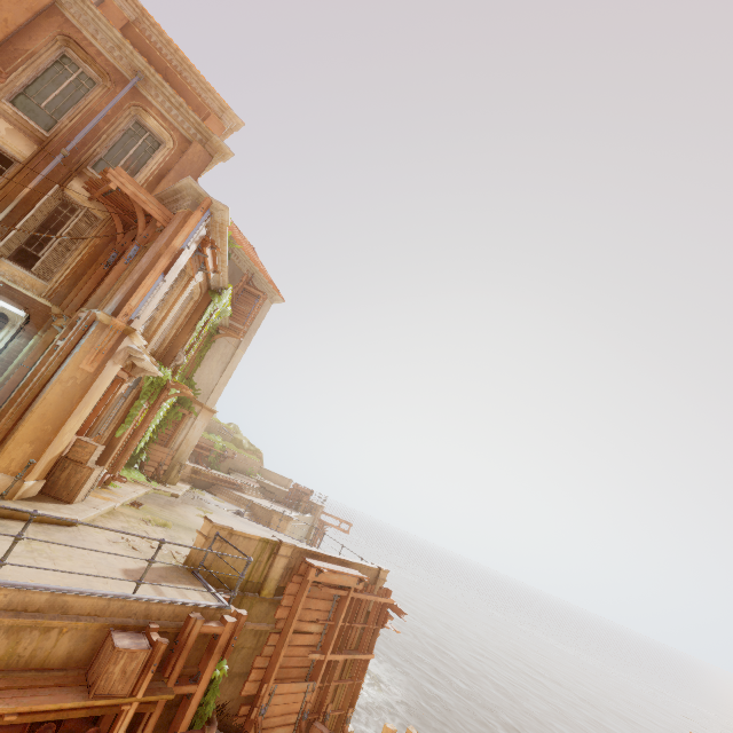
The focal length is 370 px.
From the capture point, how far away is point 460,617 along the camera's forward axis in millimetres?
68250

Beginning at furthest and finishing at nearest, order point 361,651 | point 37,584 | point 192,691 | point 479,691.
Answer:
1. point 479,691
2. point 361,651
3. point 192,691
4. point 37,584

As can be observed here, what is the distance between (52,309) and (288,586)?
10.9 metres

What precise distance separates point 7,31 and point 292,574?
17.3m

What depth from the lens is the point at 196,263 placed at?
12719 millimetres

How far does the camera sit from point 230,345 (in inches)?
874

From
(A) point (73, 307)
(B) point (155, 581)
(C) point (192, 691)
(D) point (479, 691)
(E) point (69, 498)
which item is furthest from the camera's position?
(D) point (479, 691)

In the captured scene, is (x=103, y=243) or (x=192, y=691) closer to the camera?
(x=192, y=691)

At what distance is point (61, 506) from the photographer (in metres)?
9.02

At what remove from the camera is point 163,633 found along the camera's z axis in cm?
668

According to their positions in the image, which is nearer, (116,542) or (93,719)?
(93,719)

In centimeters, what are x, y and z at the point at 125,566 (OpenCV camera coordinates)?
(-502, 416, 762)

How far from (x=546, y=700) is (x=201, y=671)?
2006 inches

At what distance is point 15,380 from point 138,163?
27.1ft

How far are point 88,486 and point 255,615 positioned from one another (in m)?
5.84

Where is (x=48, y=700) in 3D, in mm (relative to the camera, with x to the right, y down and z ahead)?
(-4366, 4587, 5035)

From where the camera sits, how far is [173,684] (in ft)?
21.5

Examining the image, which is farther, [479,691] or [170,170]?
[479,691]

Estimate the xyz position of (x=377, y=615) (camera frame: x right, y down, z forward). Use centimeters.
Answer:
(40, 916, 1348)

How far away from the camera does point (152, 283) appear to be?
940 cm

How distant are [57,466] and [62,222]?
1144 cm

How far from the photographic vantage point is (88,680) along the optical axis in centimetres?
562

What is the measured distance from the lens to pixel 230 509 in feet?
71.7
